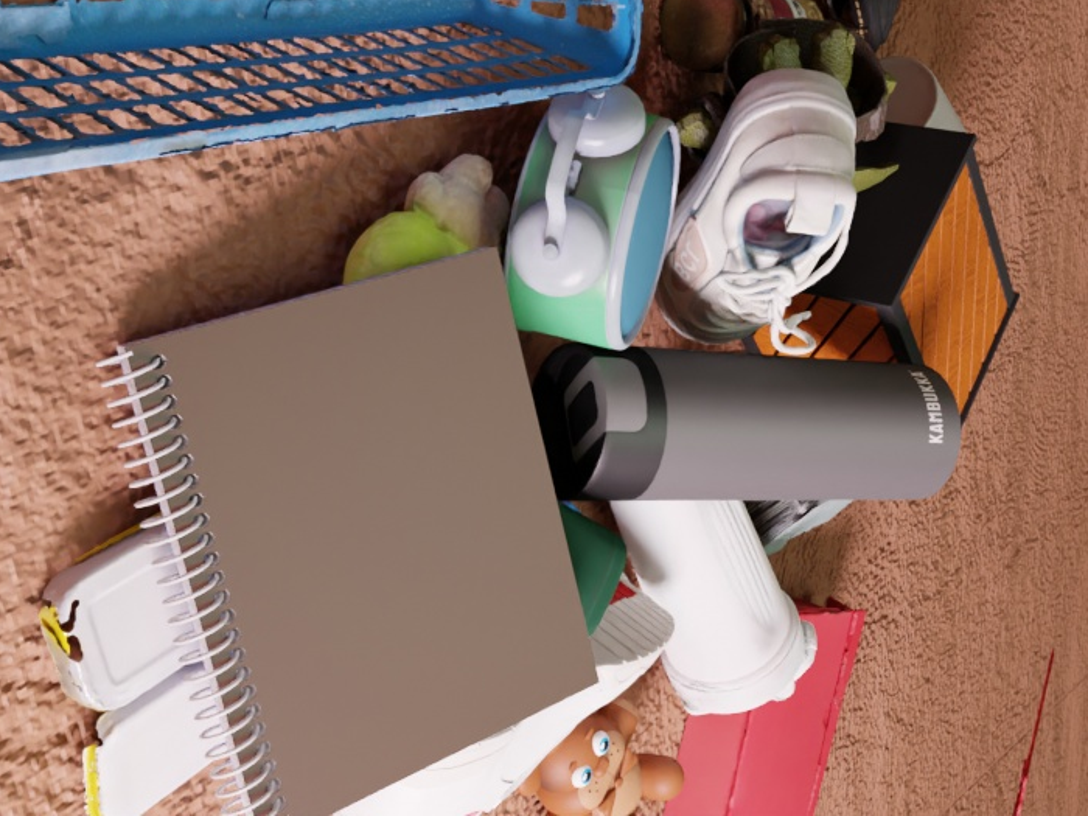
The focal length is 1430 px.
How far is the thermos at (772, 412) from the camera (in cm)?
80.1
